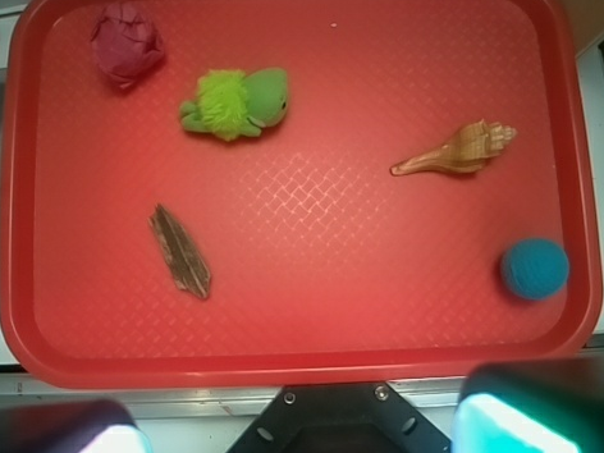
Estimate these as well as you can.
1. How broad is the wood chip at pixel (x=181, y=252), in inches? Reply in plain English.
To grasp the wood chip at pixel (x=181, y=252), the gripper must open about 0.9 inches.
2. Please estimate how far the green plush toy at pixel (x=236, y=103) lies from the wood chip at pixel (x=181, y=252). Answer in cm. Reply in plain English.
Between the green plush toy at pixel (x=236, y=103) and the wood chip at pixel (x=181, y=252), the distance is 10.1 centimetres.
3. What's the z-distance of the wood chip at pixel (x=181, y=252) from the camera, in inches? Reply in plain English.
From where the picture was taken, the wood chip at pixel (x=181, y=252) is about 10.9 inches away.
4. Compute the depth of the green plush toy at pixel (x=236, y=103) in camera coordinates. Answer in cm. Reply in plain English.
Relative to the camera, the green plush toy at pixel (x=236, y=103) sits at a depth of 25.8 centimetres.
